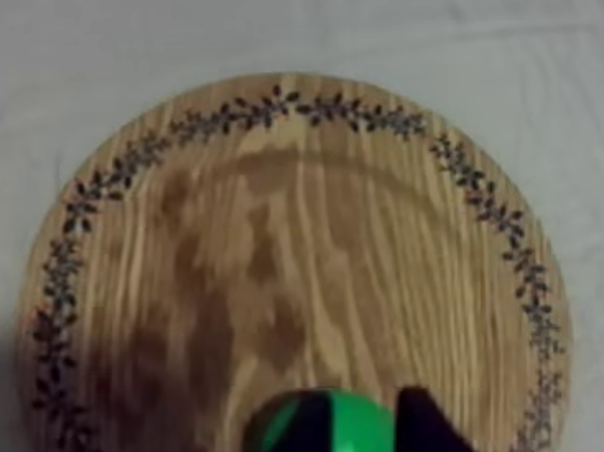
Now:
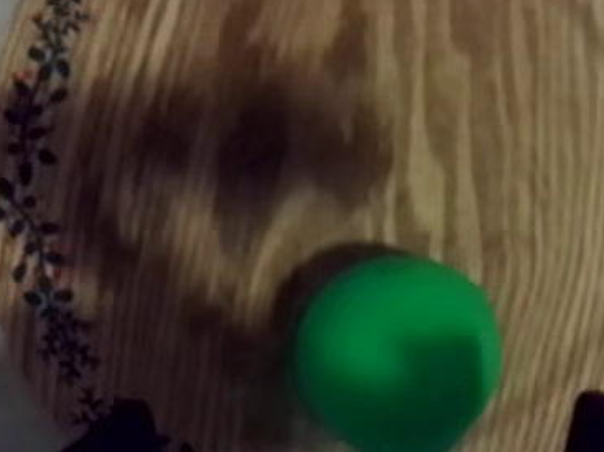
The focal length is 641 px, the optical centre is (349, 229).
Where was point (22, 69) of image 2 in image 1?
[41, 303]
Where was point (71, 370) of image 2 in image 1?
out of view
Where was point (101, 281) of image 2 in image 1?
[120, 441]
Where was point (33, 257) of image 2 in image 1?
[69, 431]
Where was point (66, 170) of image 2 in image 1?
[84, 369]
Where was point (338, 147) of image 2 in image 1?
[267, 329]
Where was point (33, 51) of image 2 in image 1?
[47, 290]
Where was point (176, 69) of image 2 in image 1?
[148, 292]
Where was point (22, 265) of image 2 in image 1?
[62, 437]
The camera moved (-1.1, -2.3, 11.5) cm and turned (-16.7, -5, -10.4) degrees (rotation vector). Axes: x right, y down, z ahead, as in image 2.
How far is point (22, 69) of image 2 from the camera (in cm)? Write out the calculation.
Same point in image 1: (41, 303)
Lens distortion: too large to triangulate
Estimated depth ≈ 23.1 cm
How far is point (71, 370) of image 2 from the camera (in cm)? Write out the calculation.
Same point in image 1: out of view, so can't triangulate
Estimated depth ≈ 23.2 cm
